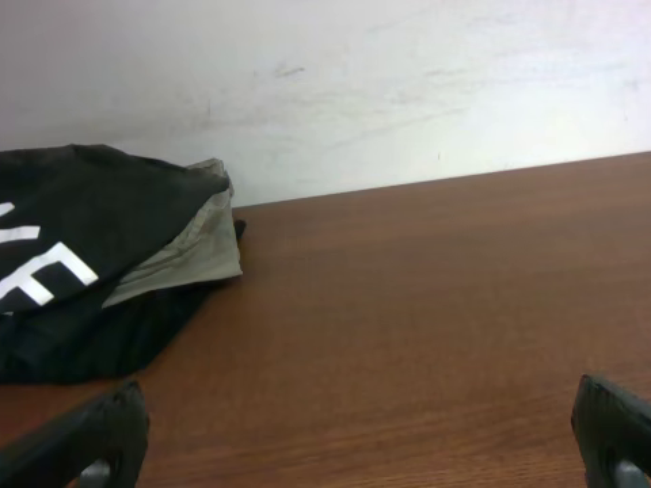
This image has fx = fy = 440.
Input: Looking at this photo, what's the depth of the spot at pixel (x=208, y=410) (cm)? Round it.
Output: Estimated at 33 cm.
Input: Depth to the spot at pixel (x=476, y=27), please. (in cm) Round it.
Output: Around 52 cm.
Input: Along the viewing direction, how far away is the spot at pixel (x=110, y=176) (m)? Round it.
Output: The depth is 0.45 m.
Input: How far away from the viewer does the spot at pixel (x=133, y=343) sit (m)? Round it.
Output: Depth: 0.38 m.
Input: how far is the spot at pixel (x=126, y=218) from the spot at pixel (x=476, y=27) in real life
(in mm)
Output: Estimated: 450 mm.
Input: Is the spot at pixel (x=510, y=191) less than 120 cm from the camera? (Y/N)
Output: Y
